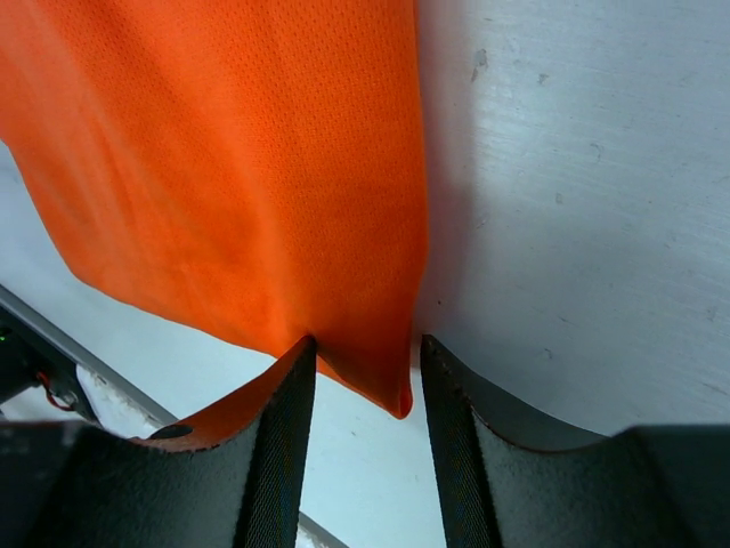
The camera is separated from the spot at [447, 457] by 9.6 cm.
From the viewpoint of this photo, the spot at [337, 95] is 10.2 cm away.
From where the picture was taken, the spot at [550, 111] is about 9.6 cm away.
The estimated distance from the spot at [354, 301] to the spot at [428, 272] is 2.4 cm.
